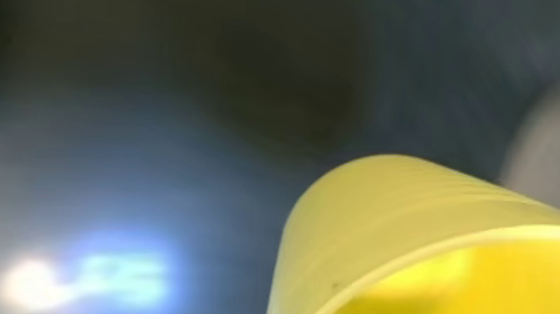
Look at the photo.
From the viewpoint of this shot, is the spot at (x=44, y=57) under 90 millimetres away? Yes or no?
no
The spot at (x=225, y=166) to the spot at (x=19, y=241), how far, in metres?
around 0.097 metres
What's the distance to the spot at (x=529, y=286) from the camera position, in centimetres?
around 14.9 centimetres
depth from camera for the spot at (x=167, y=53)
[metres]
around 0.233 metres
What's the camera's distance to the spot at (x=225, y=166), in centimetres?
around 25.0 centimetres
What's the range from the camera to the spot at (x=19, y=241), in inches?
around 8.8 inches
